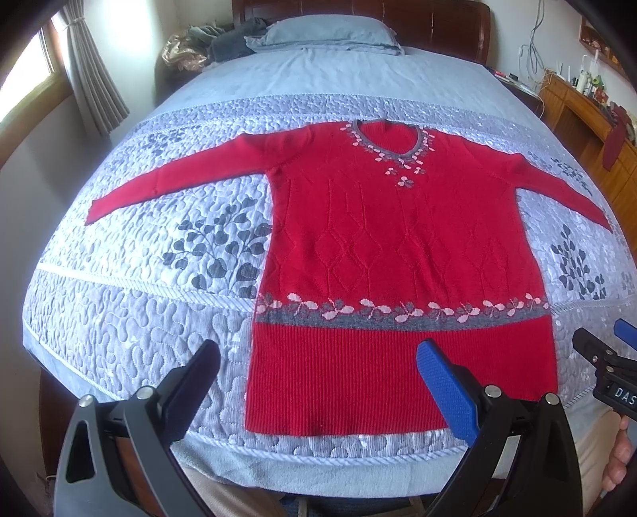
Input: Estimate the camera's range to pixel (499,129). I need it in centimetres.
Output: About 46.4 centimetres from the camera.
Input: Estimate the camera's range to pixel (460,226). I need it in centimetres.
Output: About 30.1 centimetres from the camera.
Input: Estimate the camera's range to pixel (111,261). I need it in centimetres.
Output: About 28.1 centimetres from the camera.
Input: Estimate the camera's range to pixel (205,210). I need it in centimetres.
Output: About 33.3 centimetres from the camera.
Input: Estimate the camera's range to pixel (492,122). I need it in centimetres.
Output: About 48.4 centimetres from the camera.
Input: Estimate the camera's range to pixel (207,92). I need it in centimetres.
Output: About 64.7 centimetres from the camera.
